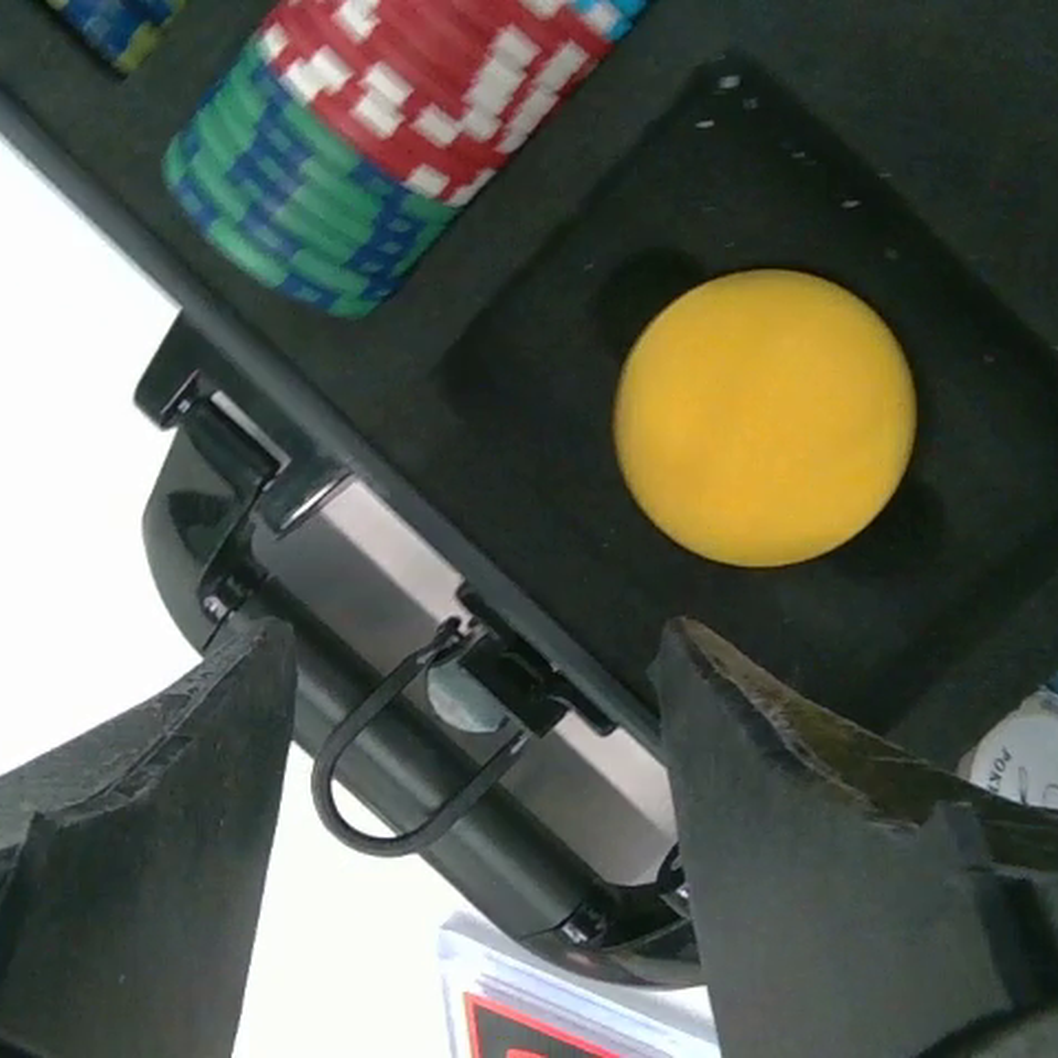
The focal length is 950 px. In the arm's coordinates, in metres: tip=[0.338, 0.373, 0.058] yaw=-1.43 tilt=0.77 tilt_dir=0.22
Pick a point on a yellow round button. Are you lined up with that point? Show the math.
Yellow round button: at (768, 413)
Going straight down, the gripper lands at: (478, 630)
Gap right in the picture: about 0.046 m
Gap up in the picture: about 0.035 m
Picture right, in the arm's axes = (cos(yaw), sin(yaw)) = (cos(-1.43), sin(-1.43)) = (0.140, -0.990)
Picture up, in the arm's axes = (-sin(yaw), cos(yaw)) = (0.990, 0.140)
Move = gap right * picture right + gap up * picture up = 0.046 * (0.140, -0.990) + 0.035 * (0.990, 0.140) = (0.041, -0.041) m
Target = tip + move = (0.338, 0.373) + (0.041, -0.041) = (0.379, 0.332) m
Length of the move = sqrt(0.041^2 + (-0.041)^2) = 0.058 m
Lined up (within 0.02 m)? 0.058 >= 0.02, so no
